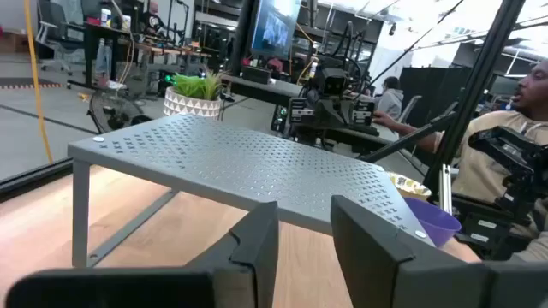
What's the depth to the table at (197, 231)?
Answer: Approx. 15.0 inches.
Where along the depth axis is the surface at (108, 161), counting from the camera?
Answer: Approx. 9.0 inches.
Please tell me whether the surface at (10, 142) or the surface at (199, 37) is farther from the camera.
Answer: The surface at (199, 37).
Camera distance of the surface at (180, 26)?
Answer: Approx. 157.5 inches.
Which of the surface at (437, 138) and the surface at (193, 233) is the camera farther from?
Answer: The surface at (437, 138).
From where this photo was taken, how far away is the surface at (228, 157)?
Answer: Approx. 11.2 inches.
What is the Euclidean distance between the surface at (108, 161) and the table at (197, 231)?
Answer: Approx. 7.3 inches.
